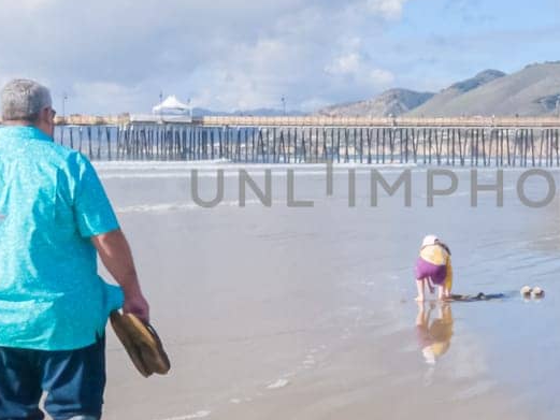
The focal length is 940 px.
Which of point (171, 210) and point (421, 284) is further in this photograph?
point (171, 210)

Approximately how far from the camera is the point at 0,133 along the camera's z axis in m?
3.83

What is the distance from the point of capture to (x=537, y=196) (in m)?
30.5

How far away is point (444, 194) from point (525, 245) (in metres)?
17.0

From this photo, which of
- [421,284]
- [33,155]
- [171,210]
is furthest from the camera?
[171,210]

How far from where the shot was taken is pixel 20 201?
374 centimetres

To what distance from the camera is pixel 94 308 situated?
3769 mm

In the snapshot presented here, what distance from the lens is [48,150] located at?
3.77 m

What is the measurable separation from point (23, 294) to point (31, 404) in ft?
1.55

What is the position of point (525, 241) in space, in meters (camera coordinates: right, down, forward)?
(4.24, 0.55, 15.85)

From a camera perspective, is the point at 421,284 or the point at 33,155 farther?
the point at 421,284

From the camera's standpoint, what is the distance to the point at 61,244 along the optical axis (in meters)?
3.73

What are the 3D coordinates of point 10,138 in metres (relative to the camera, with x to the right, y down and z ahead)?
(-1.03, -0.28, 3.86)

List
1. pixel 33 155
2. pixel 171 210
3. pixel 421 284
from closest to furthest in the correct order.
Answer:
pixel 33 155, pixel 421 284, pixel 171 210

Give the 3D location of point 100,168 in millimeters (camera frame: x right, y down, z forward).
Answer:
(-11979, -2913, 67073)

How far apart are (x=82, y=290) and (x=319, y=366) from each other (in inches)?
140

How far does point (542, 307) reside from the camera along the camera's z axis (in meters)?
9.19

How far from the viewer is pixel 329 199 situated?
1162 inches

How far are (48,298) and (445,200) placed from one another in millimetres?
25687

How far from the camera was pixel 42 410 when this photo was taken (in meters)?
4.40

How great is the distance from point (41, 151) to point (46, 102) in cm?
26

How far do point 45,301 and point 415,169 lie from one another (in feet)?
194
